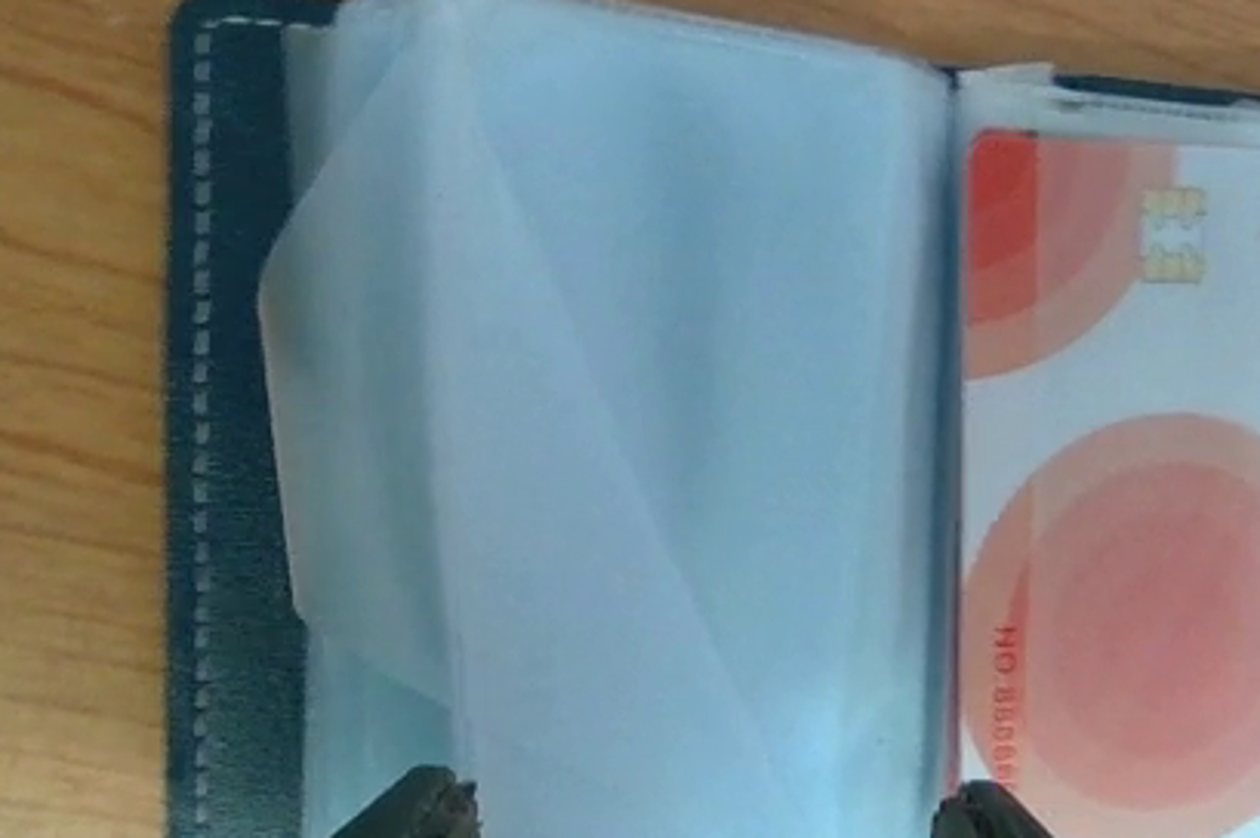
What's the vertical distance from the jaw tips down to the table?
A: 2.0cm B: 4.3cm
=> B
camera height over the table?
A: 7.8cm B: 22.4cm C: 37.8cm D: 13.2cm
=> D
